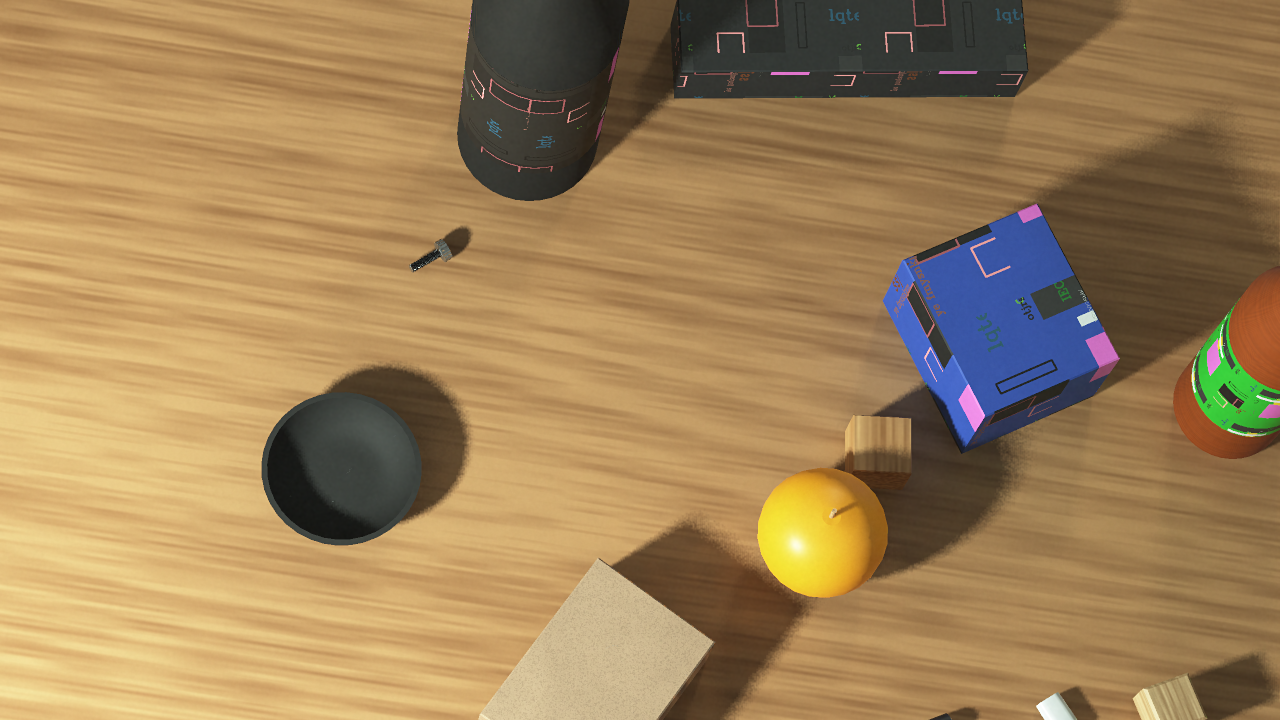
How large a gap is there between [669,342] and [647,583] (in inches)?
5.22

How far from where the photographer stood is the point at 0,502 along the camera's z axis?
1749mm

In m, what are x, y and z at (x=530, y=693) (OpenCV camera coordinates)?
(-0.054, 0.166, 1.702)

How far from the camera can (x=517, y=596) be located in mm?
1759

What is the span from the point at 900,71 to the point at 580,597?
34.2cm

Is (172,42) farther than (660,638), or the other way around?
(172,42)

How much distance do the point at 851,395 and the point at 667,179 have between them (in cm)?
15.4

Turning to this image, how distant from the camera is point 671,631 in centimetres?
171.9

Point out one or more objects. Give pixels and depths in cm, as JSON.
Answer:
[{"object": "bowl", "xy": [341, 468], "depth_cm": 176.8}]

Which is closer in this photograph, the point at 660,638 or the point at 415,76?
the point at 660,638

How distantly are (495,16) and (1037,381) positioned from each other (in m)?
0.342

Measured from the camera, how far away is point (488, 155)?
1789 millimetres

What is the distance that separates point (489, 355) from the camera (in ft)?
5.904

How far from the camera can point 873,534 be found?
173.2cm

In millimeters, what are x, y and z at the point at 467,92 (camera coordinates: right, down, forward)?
(-89, -137, 1757)

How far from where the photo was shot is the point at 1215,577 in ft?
5.902

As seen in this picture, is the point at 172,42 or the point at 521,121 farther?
the point at 172,42

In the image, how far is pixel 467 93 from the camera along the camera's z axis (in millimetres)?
1757
